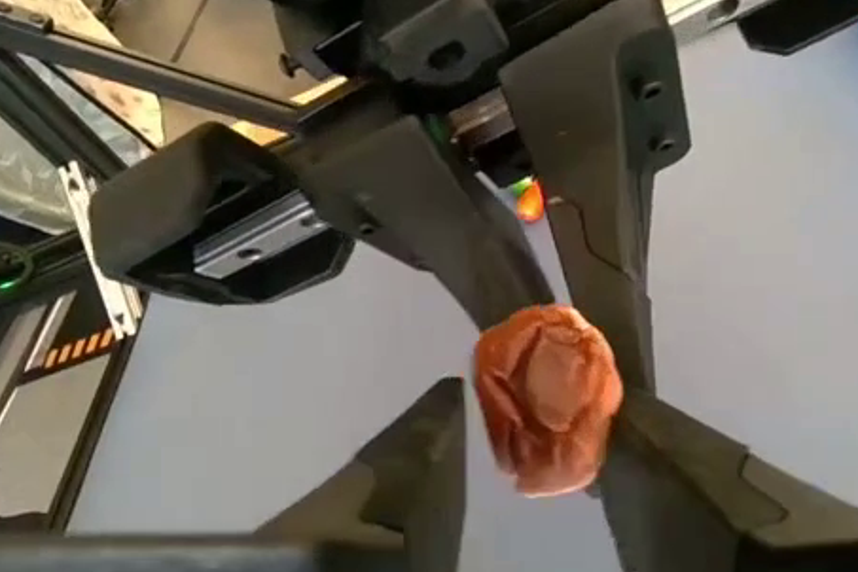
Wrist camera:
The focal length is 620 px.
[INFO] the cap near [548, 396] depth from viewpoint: 9.2 cm
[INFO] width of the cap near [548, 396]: 2.1 cm
